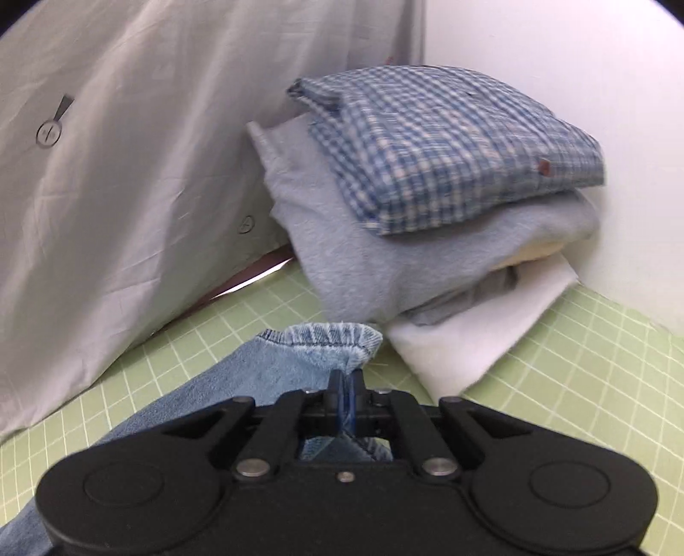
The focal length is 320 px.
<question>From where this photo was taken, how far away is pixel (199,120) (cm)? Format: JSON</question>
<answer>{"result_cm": 24.8}</answer>
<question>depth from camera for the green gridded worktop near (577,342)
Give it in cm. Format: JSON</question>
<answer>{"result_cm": 30.7}</answer>
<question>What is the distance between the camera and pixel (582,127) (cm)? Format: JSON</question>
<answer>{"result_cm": 28.9}</answer>
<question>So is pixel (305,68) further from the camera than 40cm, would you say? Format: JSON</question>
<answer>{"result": false}</answer>
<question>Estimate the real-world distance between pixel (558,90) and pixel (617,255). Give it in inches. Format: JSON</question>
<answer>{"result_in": 9.5}</answer>
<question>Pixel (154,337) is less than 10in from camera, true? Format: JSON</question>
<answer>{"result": false}</answer>
